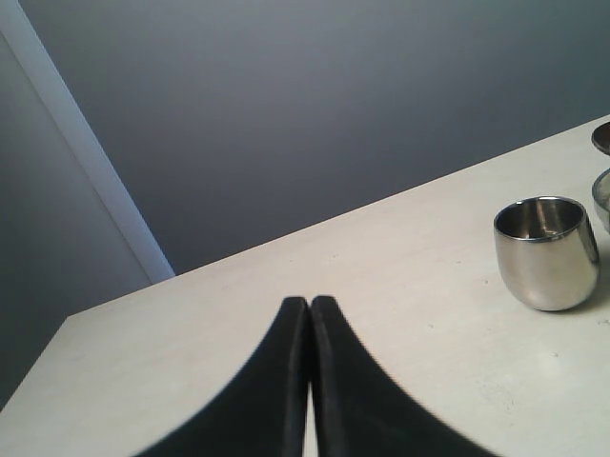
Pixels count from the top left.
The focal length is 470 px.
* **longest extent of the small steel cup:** 10cm
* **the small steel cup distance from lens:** 37cm
